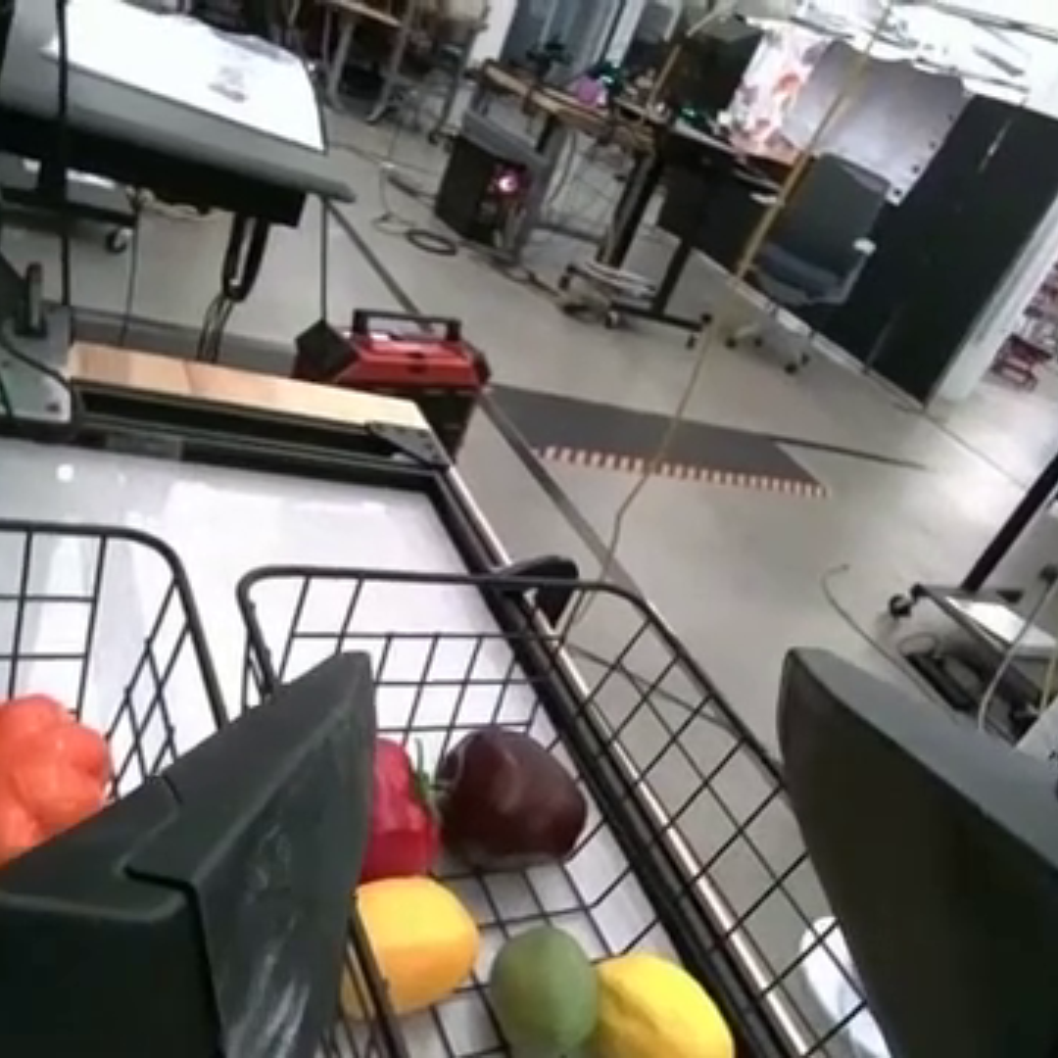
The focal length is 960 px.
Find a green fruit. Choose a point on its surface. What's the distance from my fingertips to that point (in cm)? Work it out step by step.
Where the fingertips would meet: at (587, 697), depth ≈ 10.9 cm
Green fruit: at (542, 968), depth ≈ 40.0 cm
Forward = object depth − fingertip depth = 40.0 − 10.9 = 29.1 cm
Right of the fingertips ≈ 0.9 cm
Down from the fingertips ≈ 16.4 cm
Straight-line distance = √(forward² + right² + down²) = √(29.1² + 0.9² + 16.4²) = 33.4 cm
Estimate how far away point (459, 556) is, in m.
0.764
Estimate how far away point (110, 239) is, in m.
3.451
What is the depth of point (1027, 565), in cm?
378.9
